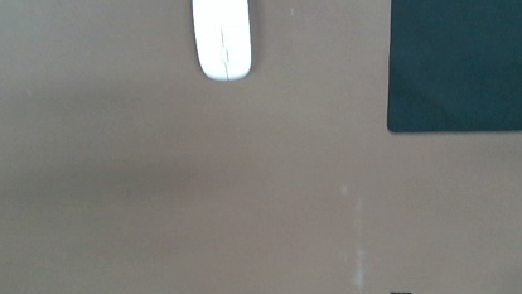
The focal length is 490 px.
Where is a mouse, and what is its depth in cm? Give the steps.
Position in the image: (221, 23)
Edges: (193, 27), (249, 22)
Span in the image = √((249 - 193)² + (27 - 22)²) = 56 px
Real span ≈ 6.1 cm
Distance from the camera = focal length × real span / span in the image = 490 × 6.1 / 56 = 53.4 cm
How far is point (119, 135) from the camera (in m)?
0.561
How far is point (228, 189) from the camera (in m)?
0.578
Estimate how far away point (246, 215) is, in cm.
58.6
